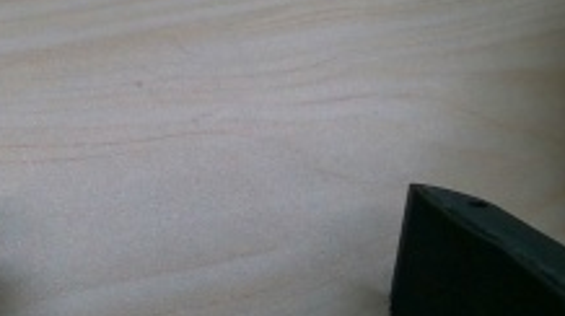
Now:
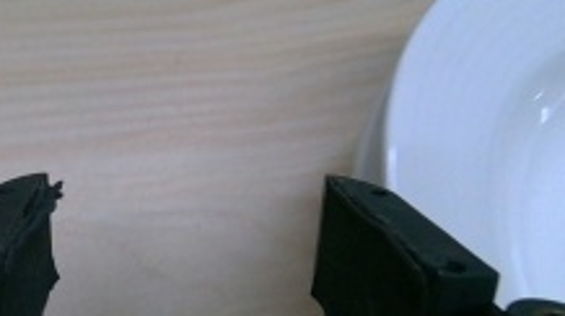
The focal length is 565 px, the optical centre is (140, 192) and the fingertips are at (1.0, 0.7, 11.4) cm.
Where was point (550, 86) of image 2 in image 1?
out of view
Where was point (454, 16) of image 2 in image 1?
out of view
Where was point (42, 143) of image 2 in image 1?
[154, 30]
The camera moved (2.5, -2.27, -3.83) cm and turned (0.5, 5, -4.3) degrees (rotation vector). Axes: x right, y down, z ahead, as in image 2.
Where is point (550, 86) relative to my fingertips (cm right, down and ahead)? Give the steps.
Match in image 1: out of view, so can't triangulate
Depth by eye ≈ 16.2 cm
Right of the camera ≈ 11.9 cm
Down from the camera ≈ -3.1 cm
From the fingertips = (right, down, depth) − fingertips = (11.9, -3.1, 16.2) − (1.0, 0.7, 11.4) = (10.9, -3.8, 4.8) cm
Would closing now pinch that exact spot? no
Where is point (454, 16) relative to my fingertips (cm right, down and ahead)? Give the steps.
Match in image 1: out of view, so can't triangulate
Depth by eye ≈ 15.6 cm
Right of the camera = (x − centre x) × depth ÷ focal length = (454 − 140) × 15.6 ÷ 565 = 8.7 cm
Down from the camera = (y − centre y) × depth ÷ focal length = (16 − 192) × 15.6 ÷ 565 = -4.9 cm
From the fingertips = (right, down, depth) − fingertips = (8.7, -4.9, 15.6) − (1.0, 0.7, 11.4) = (7.7, -5.6, 4.2) cm
Would closing now pinch that exact spot? no
